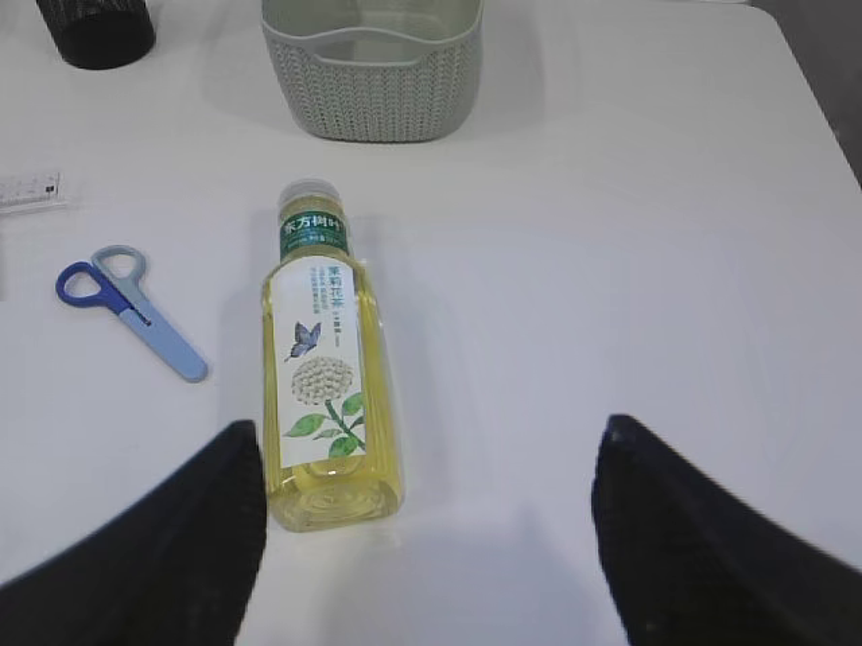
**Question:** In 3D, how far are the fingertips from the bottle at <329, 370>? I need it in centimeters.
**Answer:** 19.8 cm

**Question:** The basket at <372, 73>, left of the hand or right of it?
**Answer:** left

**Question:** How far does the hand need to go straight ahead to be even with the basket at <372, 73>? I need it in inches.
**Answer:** 14.3 in

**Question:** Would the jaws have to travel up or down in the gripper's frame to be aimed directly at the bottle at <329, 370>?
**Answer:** down

